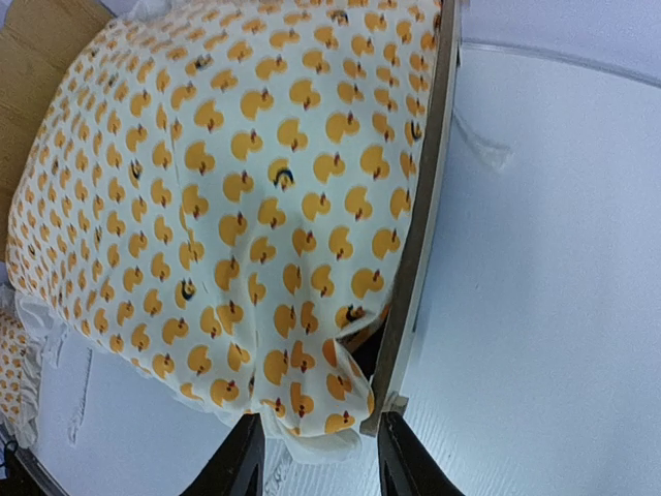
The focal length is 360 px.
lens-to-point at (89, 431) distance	364 mm
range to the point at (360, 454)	265 mm
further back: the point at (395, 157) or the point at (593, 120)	the point at (593, 120)
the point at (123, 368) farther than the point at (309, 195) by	191 mm
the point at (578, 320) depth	235 mm
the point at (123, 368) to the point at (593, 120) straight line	586 mm
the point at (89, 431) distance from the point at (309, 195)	454 mm
